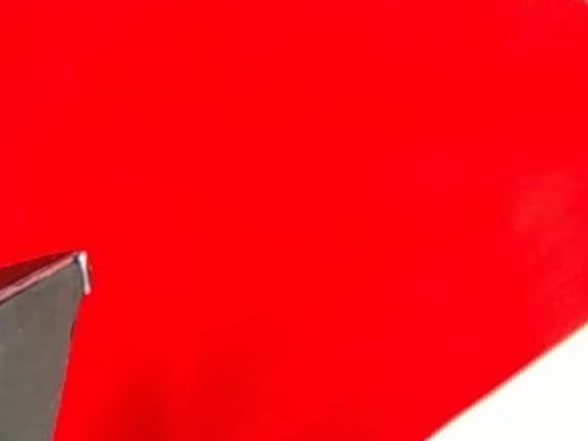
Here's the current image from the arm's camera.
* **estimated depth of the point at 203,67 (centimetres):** 22
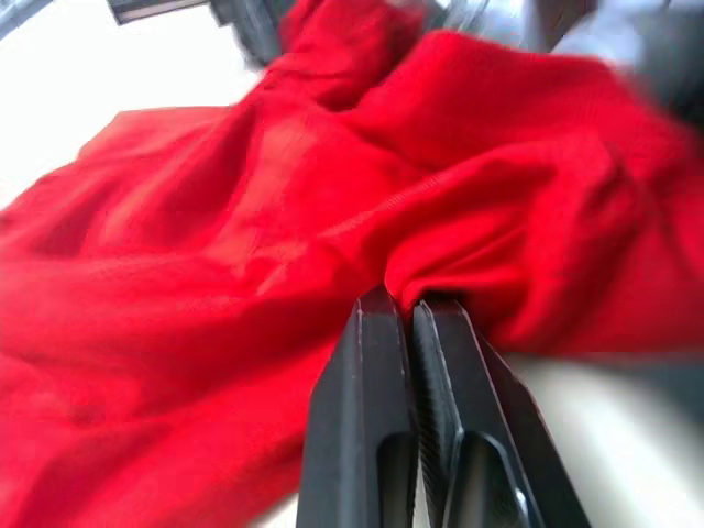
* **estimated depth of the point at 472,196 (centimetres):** 9
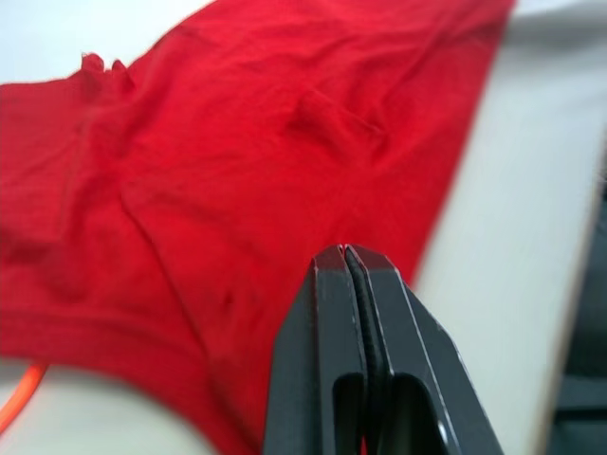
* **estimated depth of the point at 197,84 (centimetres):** 27
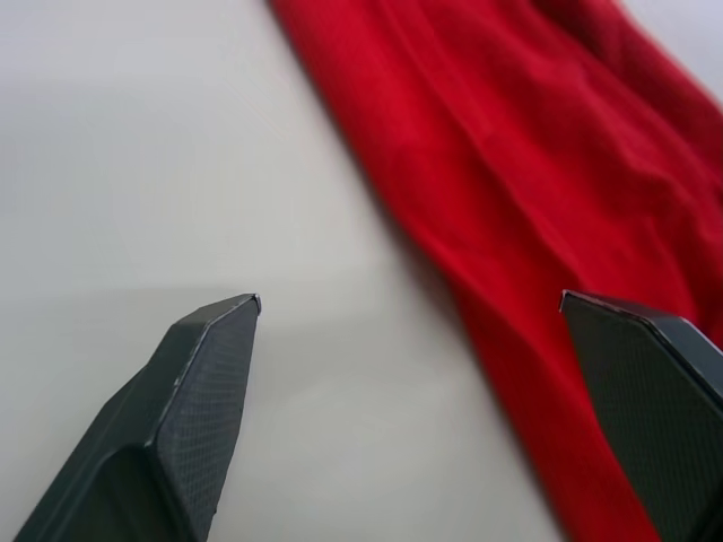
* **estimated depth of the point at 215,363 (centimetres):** 7
